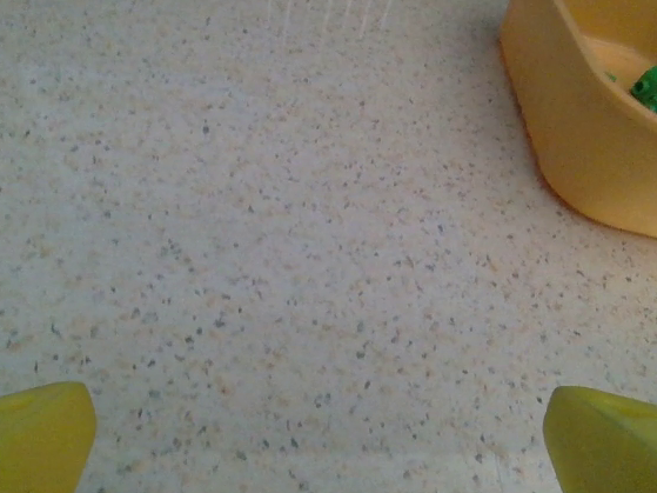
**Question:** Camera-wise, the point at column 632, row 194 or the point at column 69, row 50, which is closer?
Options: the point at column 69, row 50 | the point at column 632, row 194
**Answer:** the point at column 632, row 194

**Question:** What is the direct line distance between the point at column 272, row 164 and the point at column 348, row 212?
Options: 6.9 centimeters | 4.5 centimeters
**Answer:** 4.5 centimeters

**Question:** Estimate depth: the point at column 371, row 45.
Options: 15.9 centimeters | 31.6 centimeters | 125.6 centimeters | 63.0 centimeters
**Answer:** 31.6 centimeters

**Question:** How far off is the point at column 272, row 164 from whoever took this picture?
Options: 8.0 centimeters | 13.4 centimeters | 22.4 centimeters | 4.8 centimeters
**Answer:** 22.4 centimeters

